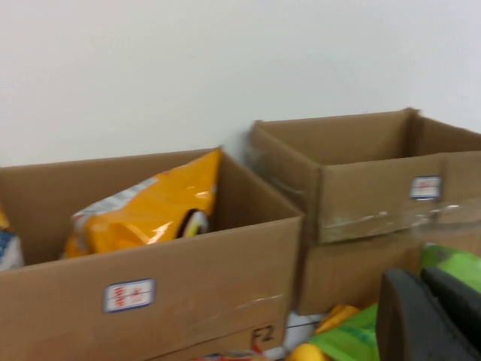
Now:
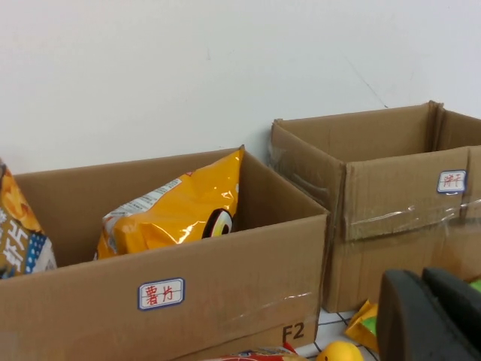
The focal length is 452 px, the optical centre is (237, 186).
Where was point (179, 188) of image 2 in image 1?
[155, 187]
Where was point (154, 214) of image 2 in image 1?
[126, 213]
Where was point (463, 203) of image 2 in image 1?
[436, 208]
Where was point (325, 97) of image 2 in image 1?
[305, 99]
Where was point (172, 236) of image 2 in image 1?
[144, 236]
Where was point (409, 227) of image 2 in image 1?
[382, 232]
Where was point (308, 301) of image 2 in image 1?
[279, 304]
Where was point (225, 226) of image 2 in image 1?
[200, 226]
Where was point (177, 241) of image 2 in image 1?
[149, 241]
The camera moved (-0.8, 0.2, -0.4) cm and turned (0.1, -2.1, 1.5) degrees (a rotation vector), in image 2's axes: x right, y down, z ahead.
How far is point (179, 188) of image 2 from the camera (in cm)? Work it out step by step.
Same point in image 1: (155, 187)
Lens distortion: small
With the camera's turn undone = (155, 187) rotated by (-0.1, 2.1, -1.5) degrees = (172, 190)
Parallax in x = 172 - 179 = -7 px, too small to triangulate
Estimated depth ≈ 50.4 cm
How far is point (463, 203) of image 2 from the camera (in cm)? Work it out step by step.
Same point in image 1: (436, 208)
Lens distortion: small
With the camera's turn undone = (436, 208) rotated by (-0.1, 2.1, -1.5) degrees = (457, 204)
Parallax in x = 457 - 463 = -6 px, too small to triangulate
Estimated depth ≈ 51.9 cm
